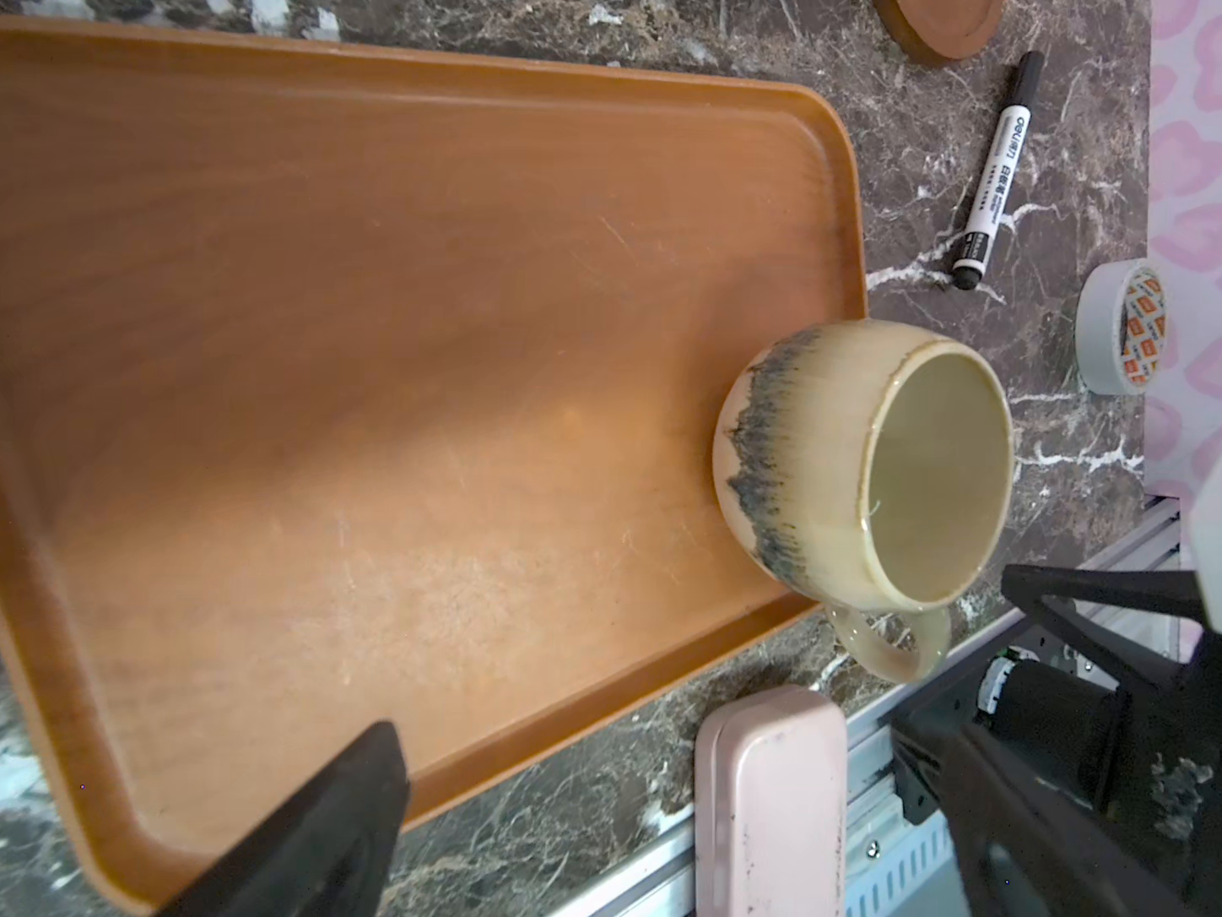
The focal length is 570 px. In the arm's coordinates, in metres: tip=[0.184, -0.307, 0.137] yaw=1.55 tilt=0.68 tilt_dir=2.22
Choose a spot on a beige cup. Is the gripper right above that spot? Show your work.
Beige cup: at (860, 451)
Going straight down, the gripper lands at: (480, 565)
Offset right in the picture ~ 0.087 m
Offset up in the picture ~ 0.040 m
Picture right, in the arm's axes = (cos(yaw), sin(yaw)) = (cos(1.55), sin(1.55)) = (0.021, 1.000)
Picture up, in the arm's axes = (-sin(yaw), cos(yaw)) = (-1.000, 0.021)
Move = offset right * picture right + offset up * picture up = 0.087 * (0.021, 1.000) + 0.040 * (-1.000, 0.021) = (-0.038, 0.088) m
Goal = tip + move = (0.184, -0.307) + (-0.038, 0.088) = (0.146, -0.219) m
Distance to move = sqrt((-0.038)**2 + 0.088**2) = 0.096 m
Lined up (within 0.02 m)? 0.096 >= 0.02, so no
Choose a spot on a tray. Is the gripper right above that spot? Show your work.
Tray: at (326, 321)
Going straight down, the gripper lands at: (480, 565)
Offset right in the picture ~ -0.044 m
Offset up in the picture ~ 0.077 m
Picture right, in the arm's axes = (cos(yaw), sin(yaw)) = (cos(1.55), sin(1.55)) = (0.021, 1.000)
Picture up, in the arm's axes = (-sin(yaw), cos(yaw)) = (-1.000, 0.021)
Move = offset right * picture right + offset up * picture up = -0.044 * (0.021, 1.000) + 0.077 * (-1.000, 0.021) = (-0.078, -0.042) m
Goal = tip + move = (0.184, -0.307) + (-0.078, -0.042) = (0.106, -0.349) m
Distance to move = sqrt((-0.078)**2 + (-0.042)**2) = 0.089 m
Lined up (within 0.02 m)? 0.089 >= 0.02, so no
